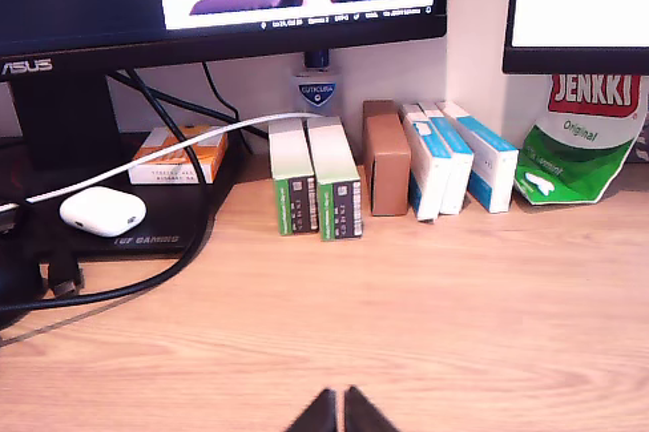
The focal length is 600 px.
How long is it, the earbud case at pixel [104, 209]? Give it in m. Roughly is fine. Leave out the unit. 0.06
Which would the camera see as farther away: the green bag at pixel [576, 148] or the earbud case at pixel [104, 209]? green bag
